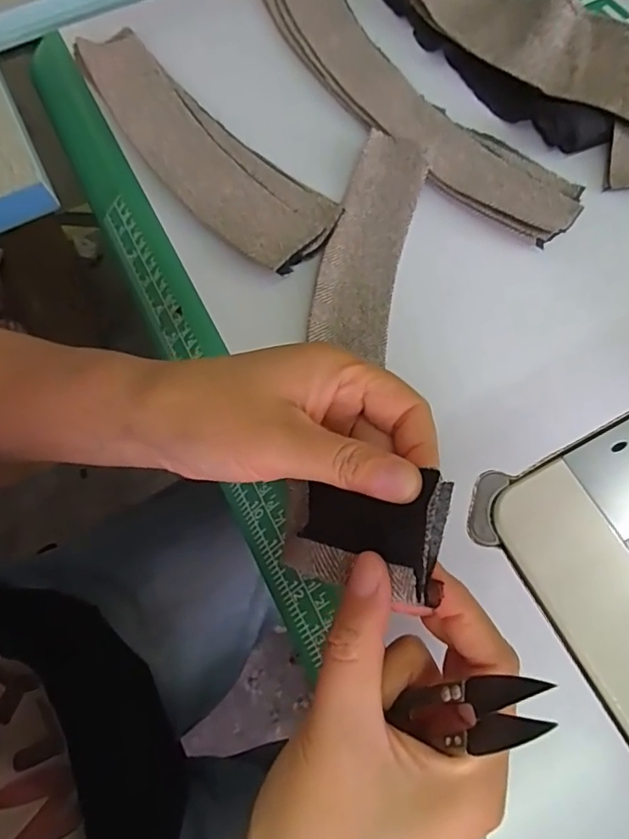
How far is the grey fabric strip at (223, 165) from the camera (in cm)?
39.6
